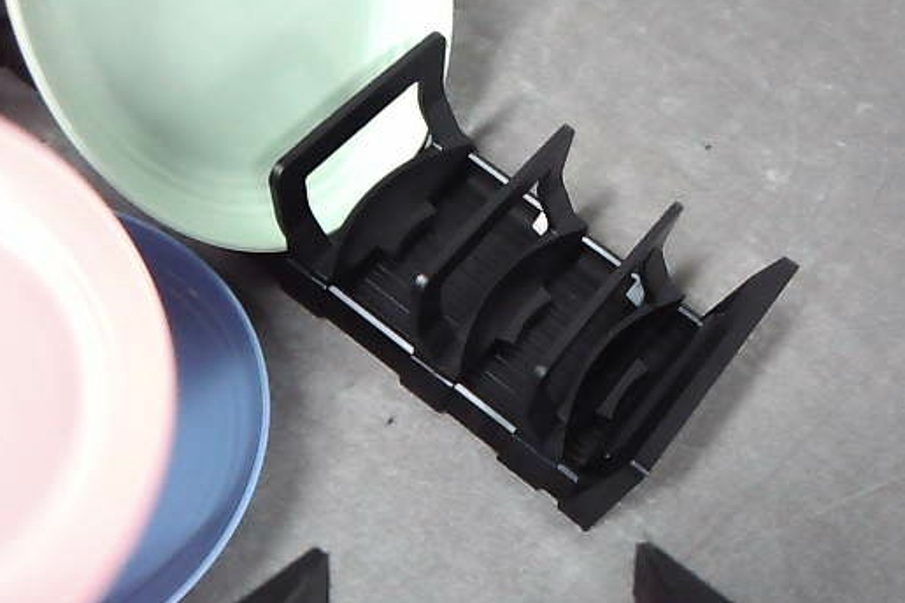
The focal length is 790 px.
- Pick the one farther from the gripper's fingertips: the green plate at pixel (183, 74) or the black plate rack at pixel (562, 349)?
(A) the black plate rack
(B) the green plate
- B
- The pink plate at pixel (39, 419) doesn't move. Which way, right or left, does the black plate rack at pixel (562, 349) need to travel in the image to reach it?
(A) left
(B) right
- A
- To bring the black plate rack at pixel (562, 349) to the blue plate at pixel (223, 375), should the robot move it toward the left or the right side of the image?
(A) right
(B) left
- B
